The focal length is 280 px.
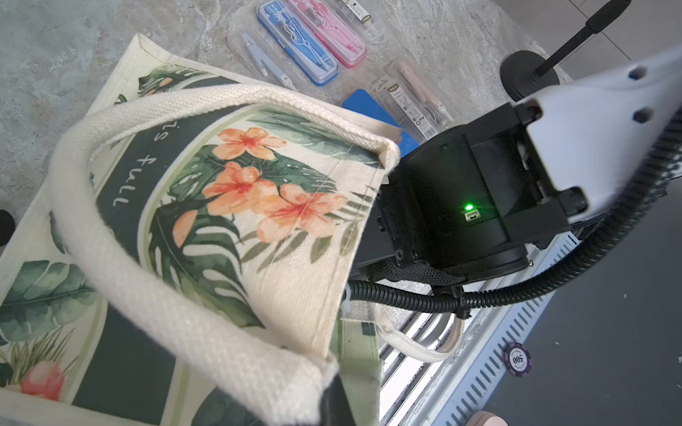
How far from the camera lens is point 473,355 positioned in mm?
392

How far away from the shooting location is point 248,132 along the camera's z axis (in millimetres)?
141

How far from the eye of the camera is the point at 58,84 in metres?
0.329

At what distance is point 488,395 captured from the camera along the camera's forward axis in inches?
15.05

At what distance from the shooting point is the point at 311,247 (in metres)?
0.099

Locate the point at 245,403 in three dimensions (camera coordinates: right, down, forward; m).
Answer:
(-0.023, 0.042, 0.064)

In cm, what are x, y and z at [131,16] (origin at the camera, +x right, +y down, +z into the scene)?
(-30.5, -26.8, 38.1)

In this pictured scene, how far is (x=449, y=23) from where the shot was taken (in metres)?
0.558

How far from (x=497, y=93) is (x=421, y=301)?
521 millimetres

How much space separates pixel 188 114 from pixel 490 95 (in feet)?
1.807

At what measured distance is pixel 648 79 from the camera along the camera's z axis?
12.1 cm

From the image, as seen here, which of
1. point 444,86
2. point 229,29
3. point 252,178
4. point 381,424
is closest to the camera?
point 252,178

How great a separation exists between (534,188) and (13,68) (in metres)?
0.561

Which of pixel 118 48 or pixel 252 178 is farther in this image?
pixel 118 48

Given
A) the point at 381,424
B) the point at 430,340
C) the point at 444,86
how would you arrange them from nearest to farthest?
the point at 381,424
the point at 430,340
the point at 444,86

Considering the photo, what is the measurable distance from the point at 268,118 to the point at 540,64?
647mm

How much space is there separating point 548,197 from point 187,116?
177 mm

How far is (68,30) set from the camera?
0.351 metres

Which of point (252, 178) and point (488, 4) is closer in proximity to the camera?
point (252, 178)

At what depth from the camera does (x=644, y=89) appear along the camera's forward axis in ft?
0.396

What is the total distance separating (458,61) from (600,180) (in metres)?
0.495

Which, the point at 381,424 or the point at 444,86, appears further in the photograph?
the point at 444,86

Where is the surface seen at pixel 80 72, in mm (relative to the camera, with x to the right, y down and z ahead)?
(-345, -174, 341)
